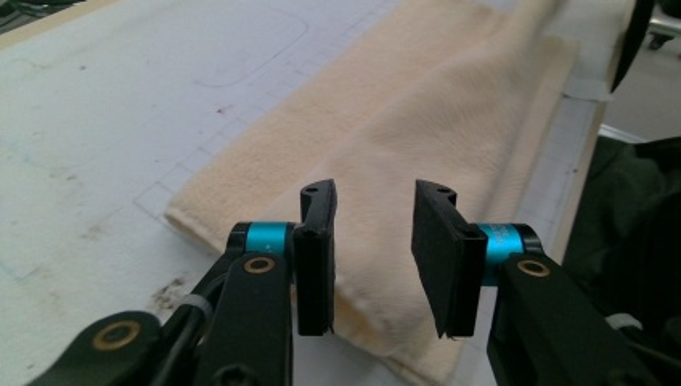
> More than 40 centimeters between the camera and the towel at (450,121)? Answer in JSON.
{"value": false}
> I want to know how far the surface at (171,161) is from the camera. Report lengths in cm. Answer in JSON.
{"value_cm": 24.9}
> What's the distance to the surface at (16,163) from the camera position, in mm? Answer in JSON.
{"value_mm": 248}
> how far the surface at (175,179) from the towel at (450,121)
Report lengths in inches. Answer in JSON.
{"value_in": 7.8}
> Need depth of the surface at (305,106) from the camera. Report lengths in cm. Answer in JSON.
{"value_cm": 27.6}
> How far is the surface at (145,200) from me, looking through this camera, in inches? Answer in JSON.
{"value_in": 9.0}
